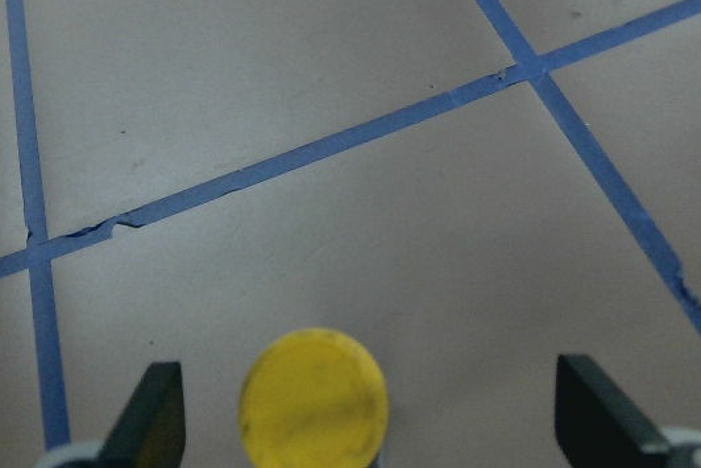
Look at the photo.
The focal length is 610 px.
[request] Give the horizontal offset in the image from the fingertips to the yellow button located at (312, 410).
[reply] 0.014 metres to the left
